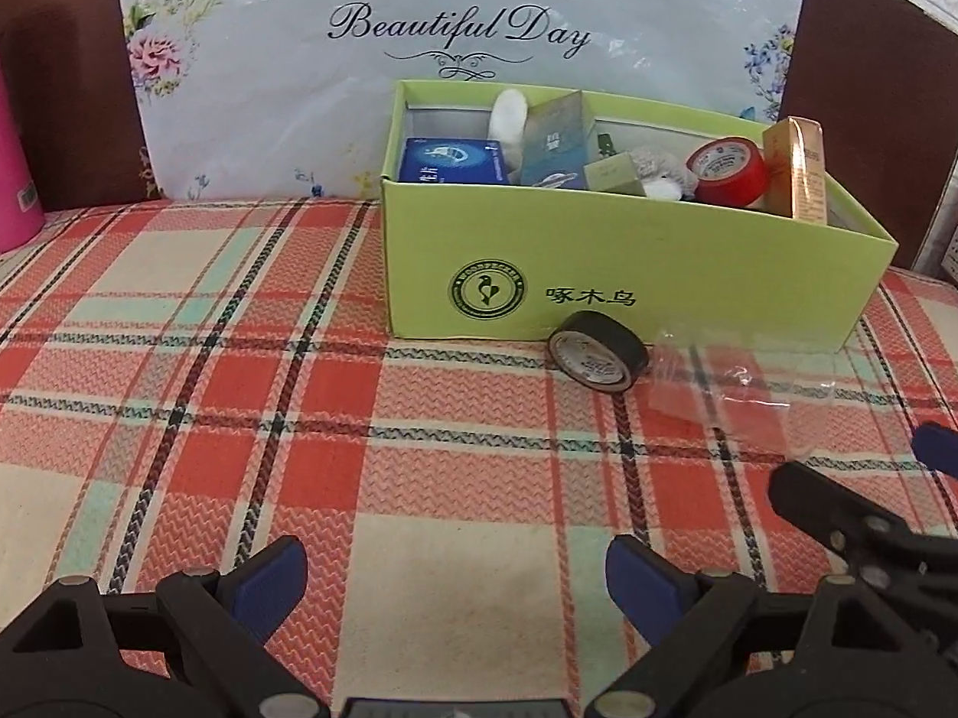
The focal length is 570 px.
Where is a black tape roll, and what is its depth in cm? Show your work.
Position in the image: (592, 347)
Edges: (560, 327), (636, 377)
Size in pixels = √((636 − 560)² + (377 − 327)²) = 91 px
True size ≈ 4.2 cm
Distance from the camera = focal length × true size ÷ size in pixels = 570 × 4.2 ÷ 91 = 26.3 cm
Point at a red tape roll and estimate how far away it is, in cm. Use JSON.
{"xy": [732, 174], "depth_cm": 25.9}
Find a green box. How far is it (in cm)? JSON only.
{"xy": [477, 261], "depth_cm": 24.9}
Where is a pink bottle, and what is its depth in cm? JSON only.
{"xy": [18, 223], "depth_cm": 35.7}
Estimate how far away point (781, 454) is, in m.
0.246
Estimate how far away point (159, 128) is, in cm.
35.8
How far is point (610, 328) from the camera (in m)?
0.255
